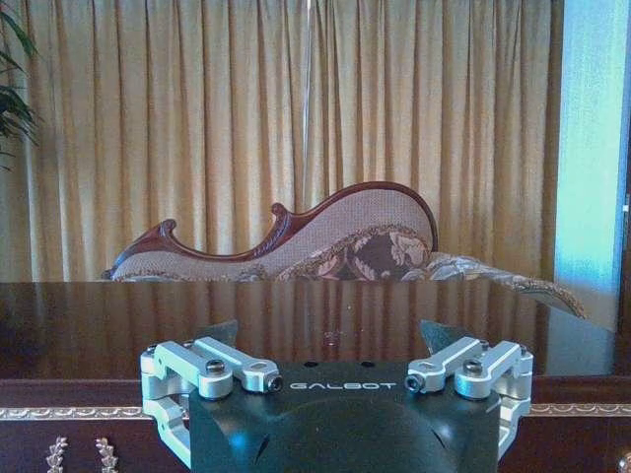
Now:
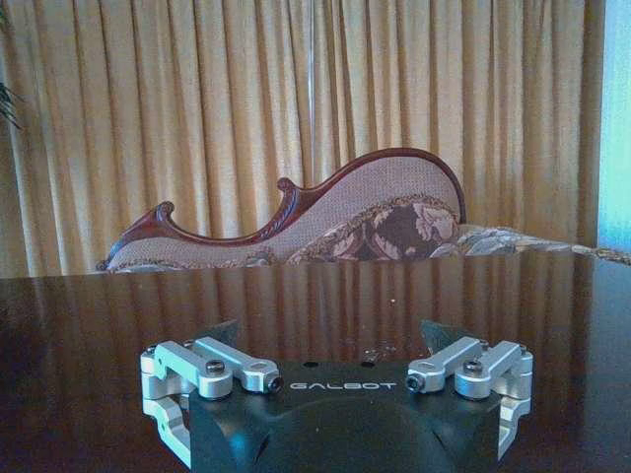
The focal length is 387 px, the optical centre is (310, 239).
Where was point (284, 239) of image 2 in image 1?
[274, 258]
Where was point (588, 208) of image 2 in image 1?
[550, 242]
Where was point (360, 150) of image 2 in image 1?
[347, 181]
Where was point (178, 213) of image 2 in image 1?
[179, 230]
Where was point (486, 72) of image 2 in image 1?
[463, 116]
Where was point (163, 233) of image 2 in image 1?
[165, 247]
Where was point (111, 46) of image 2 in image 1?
[126, 75]
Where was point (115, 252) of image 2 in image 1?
[120, 263]
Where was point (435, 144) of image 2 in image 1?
[415, 179]
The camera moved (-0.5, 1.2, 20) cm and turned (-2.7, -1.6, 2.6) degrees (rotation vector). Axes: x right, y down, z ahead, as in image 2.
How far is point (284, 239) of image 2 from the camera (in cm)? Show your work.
Match in image 1: (274, 258)
Lens distortion: small
With the camera's turn undone = (274, 258) rotated by (2.7, 1.6, -2.6) degrees = (285, 241)
Parallax in y = 241 − 239 = 2 px, too small to triangulate
Depth ≈ 175.5 cm
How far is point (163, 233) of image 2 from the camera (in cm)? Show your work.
Match in image 1: (165, 247)
Lens distortion: small
With the camera's turn undone = (165, 247) rotated by (2.7, 1.6, -2.6) degrees = (177, 235)
Parallax in x = 177 − 163 = 14 px
Pixels from centre = 177 − 310 = -133 px
Depth = (focal length × move right − pixels from centre × move ahead) ÷ parallax = (387 × (-0.5) − (-133) × 20) ÷ 14 = (-193.5 − (-2660)) ÷ 14 = 2466.5 ÷ 14 = 176.2 cm
